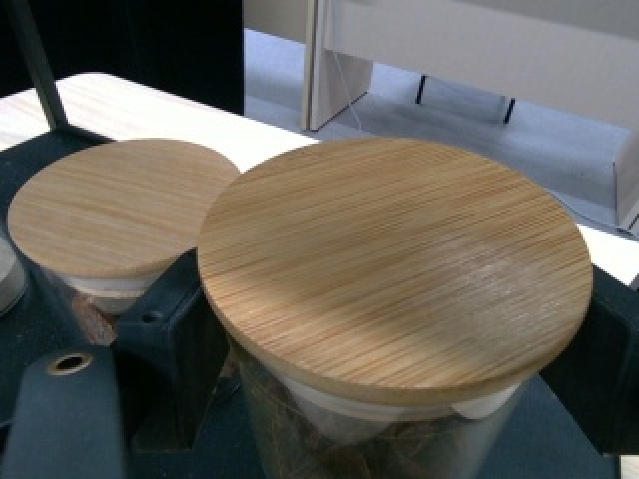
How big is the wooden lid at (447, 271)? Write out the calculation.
Actual span ~ 5.5 cm
Edges: (200, 271), (592, 271)
Span in the image = 592 - 200 = 392 px
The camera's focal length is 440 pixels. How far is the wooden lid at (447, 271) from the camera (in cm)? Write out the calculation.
Distance from the camera = focal length * actual span / span in the image = 440 * 5.5 / 392 = 6.2 cm
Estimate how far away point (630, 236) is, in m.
1.430
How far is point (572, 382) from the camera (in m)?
0.075
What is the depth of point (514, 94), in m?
1.376
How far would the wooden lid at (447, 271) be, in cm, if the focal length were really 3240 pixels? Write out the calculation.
Distance from the camera = focal length * actual span / span in the image = 3240 * 5.5 / 392 = 45.5 cm
